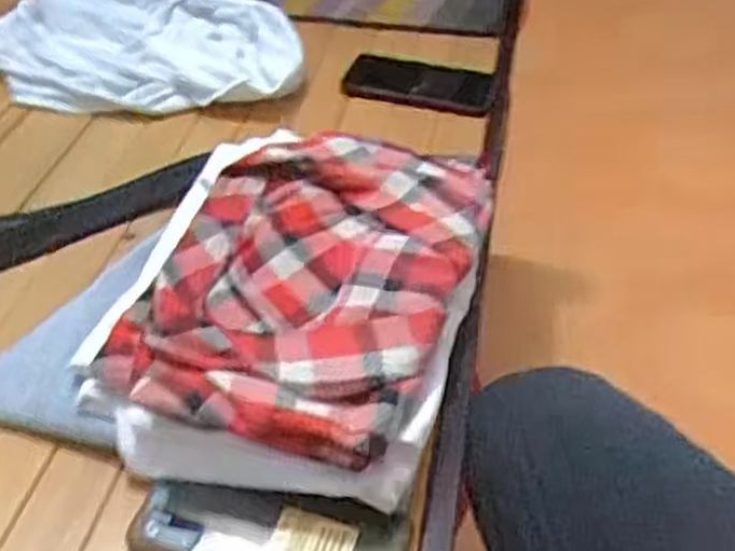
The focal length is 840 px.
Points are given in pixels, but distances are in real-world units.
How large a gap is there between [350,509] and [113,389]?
0.172m

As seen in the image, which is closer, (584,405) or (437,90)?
(584,405)

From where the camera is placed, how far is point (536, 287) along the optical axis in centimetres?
132.8

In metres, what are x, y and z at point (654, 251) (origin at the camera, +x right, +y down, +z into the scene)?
(0.499, -0.042, 1.491)

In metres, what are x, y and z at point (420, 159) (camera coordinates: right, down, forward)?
(0.043, -0.094, 0.681)

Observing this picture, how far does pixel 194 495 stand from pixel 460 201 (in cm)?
29.2

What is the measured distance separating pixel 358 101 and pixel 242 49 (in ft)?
0.463

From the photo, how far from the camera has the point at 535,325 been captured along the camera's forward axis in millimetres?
1381

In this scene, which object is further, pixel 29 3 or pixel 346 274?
pixel 29 3

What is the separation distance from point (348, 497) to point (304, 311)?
0.424ft

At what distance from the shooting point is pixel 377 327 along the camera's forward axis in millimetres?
539

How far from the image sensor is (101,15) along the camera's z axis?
3.261 feet

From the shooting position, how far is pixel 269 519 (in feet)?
1.709

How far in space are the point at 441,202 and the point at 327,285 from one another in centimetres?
11.7

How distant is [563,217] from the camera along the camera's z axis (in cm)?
172.6

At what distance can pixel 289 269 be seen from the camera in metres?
0.597

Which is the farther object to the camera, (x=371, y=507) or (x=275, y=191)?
(x=275, y=191)

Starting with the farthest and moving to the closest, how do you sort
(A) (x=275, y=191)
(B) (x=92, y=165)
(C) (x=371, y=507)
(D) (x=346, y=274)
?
(B) (x=92, y=165)
(A) (x=275, y=191)
(D) (x=346, y=274)
(C) (x=371, y=507)

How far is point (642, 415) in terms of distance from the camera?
0.552 meters

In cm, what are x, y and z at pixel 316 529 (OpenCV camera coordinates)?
(-3.1, 15.4, 51.4)

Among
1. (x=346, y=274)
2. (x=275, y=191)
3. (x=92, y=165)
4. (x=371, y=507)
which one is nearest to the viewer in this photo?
(x=371, y=507)

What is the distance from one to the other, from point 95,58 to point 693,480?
737 mm

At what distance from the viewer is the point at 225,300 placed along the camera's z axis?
22.92 inches
